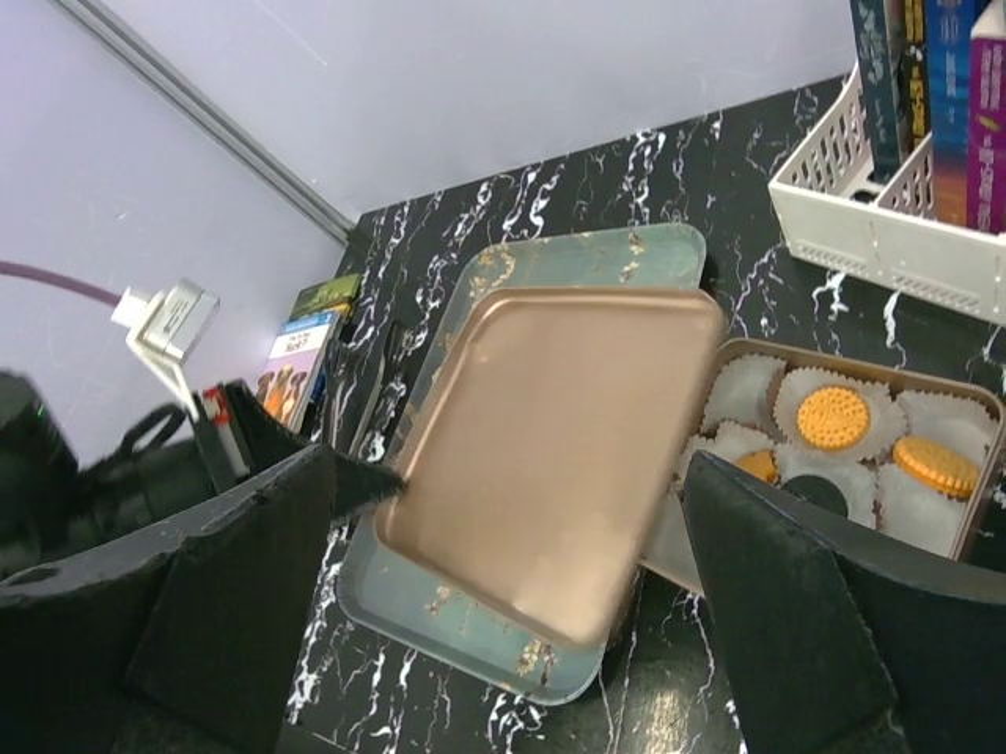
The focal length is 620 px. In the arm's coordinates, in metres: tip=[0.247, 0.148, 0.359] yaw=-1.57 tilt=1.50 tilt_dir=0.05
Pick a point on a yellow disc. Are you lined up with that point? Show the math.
Yellow disc: pixel (763, 459)
Going straight down, the gripper lands at: (817, 676)
Offset right in the picture ≈ 0.007 m, after correcting for the viewing angle (in raw pixels, the point is left of the landing spot)
Offset up in the picture ≈ 0.139 m
Picture right, in the arm's axes = (cos(yaw), sin(yaw)) = (cos(-1.57), sin(-1.57)) = (0.001, -1.000)
Picture up, in the arm's axes = (-sin(yaw), cos(yaw)) = (1.000, 0.001)
Move = offset right × picture right + offset up × picture up = 0.007 × (0.001, -1.000) + 0.139 × (1.000, 0.001) = (0.139, -0.007) m
Goal = tip + move = (0.247, 0.148) + (0.139, -0.007) = (0.386, 0.141) m
Distance to move = √(0.139² + (-0.007)²) = 0.139 m
Lined up (within 0.02 m)? 0.139 ≥ 0.02, so no
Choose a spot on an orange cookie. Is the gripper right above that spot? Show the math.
Orange cookie: pixel (833, 415)
Going straight down, the gripper lands at: (817, 676)
Offset right in the picture ≈ 0.060 m
Offset up in the picture ≈ 0.162 m
Picture right, in the arm's axes = (cos(yaw), sin(yaw)) = (cos(-1.57), sin(-1.57)) = (0.001, -1.000)
Picture up, in the arm's axes = (-sin(yaw), cos(yaw)) = (1.000, 0.001)
Move = offset right × picture right + offset up × picture up = 0.060 × (0.001, -1.000) + 0.162 × (1.000, 0.001) = (0.162, -0.060) m
Goal = tip + move = (0.247, 0.148) + (0.162, -0.060) = (0.409, 0.088) m
Distance to move = √(0.162² + (-0.060)²) = 0.173 m
Lined up (within 0.02 m)? 0.173 ≥ 0.02, so no
